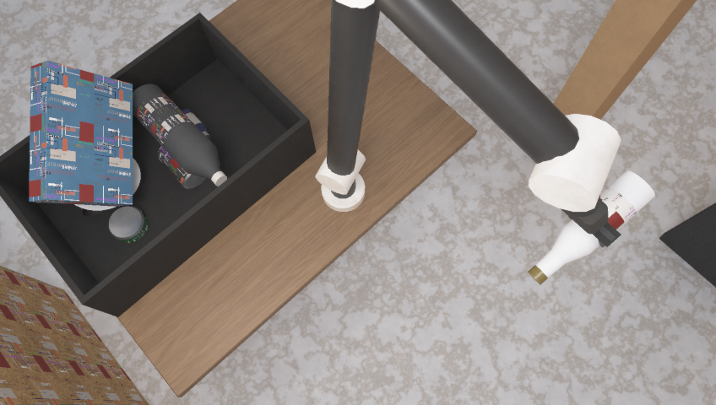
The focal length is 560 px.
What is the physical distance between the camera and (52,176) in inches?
42.86

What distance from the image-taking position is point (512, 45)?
2358mm

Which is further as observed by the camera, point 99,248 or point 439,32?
point 99,248

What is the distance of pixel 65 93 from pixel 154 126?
0.655 feet

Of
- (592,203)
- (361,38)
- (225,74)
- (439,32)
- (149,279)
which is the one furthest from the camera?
(225,74)

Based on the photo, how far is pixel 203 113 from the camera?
144.8cm

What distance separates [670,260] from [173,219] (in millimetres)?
1723

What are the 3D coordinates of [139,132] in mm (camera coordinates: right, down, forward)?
(-556, -180, 1434)

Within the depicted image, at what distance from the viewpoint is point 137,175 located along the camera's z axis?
1.32 metres

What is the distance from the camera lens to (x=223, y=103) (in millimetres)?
1457

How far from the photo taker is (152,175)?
4.569ft

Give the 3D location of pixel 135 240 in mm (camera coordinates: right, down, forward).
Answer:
(-525, 91, 1328)

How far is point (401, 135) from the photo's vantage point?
141.9 cm

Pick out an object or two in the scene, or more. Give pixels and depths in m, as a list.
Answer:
- box (79, 137): 1.144 m
- can (127, 224): 1.313 m
- bottle (582, 243): 0.905 m

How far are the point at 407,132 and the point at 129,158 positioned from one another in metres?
0.66

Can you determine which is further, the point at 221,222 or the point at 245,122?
the point at 245,122

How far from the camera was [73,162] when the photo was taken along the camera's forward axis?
1.13 meters

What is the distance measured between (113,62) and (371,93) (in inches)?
56.51
